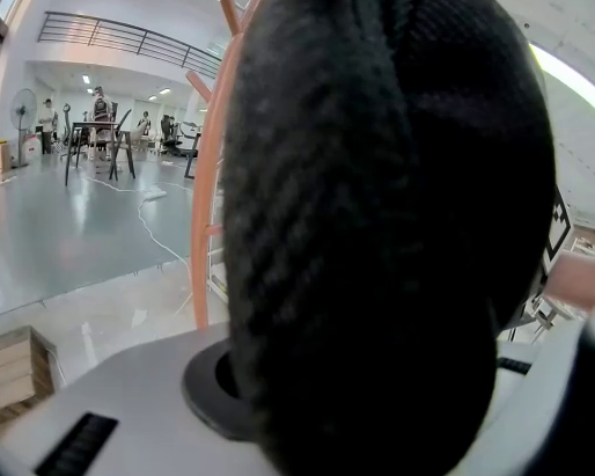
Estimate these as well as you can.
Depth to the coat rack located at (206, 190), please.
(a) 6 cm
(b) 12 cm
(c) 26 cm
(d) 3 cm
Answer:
(c) 26 cm
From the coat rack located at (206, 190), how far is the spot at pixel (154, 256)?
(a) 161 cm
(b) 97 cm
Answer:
(b) 97 cm
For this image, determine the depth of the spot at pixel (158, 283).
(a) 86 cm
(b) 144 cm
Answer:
(a) 86 cm
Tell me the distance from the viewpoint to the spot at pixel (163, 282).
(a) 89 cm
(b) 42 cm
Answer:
(a) 89 cm
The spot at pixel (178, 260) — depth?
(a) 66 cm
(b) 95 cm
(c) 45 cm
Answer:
(b) 95 cm
